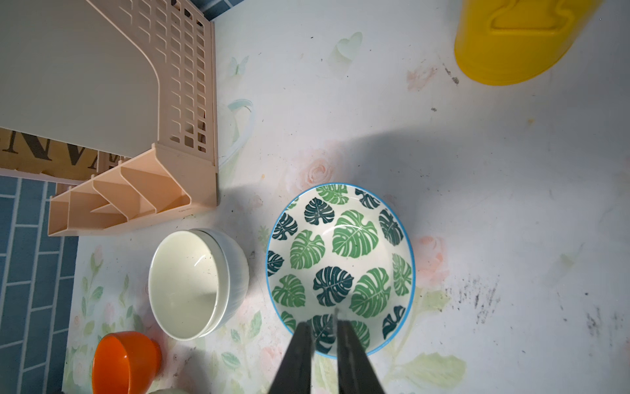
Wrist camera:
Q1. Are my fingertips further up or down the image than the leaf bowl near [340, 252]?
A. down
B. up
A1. A. down

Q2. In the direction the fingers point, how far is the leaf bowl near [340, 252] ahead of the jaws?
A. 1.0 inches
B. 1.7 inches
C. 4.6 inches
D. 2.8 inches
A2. C. 4.6 inches

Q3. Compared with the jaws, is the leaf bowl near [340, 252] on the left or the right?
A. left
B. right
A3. B. right

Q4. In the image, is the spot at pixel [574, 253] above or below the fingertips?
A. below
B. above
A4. B. above

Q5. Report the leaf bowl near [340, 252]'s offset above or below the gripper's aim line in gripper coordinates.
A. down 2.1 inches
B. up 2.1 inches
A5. A. down 2.1 inches

